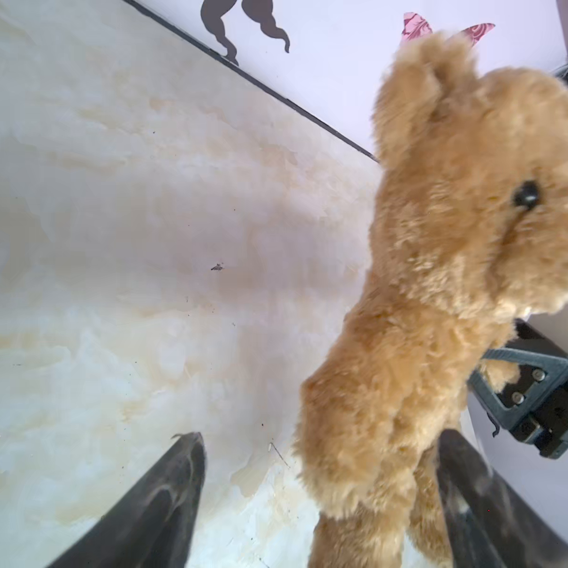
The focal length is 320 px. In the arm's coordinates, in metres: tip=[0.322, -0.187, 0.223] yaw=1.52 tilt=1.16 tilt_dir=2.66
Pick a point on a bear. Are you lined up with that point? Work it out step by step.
Bear: at (448, 246)
Spot straight below the gripper: (106, 463)
Error right in the picture ≈ 0.056 m
Error up in the picture ≈ 0.080 m
Picture right, in the arm's axes = (cos(yaw), sin(yaw)) = (cos(1.52), sin(1.52)) = (0.051, 0.999)
Picture up, in the arm's axes = (-sin(yaw), cos(yaw)) = (-0.999, 0.051)
Move = error right × picture right + error up × picture up = 0.056 × (0.051, 0.999) + 0.080 × (-0.999, 0.051) = (-0.077, 0.060) m
Goal = tip + move = (0.322, -0.187) + (-0.077, 0.060) = (0.245, -0.127) m
Length of the move = √((-0.077)² + 0.060²) = 0.098 m
Lined up (within 0.02 m)? 0.098 ≥ 0.02, so no
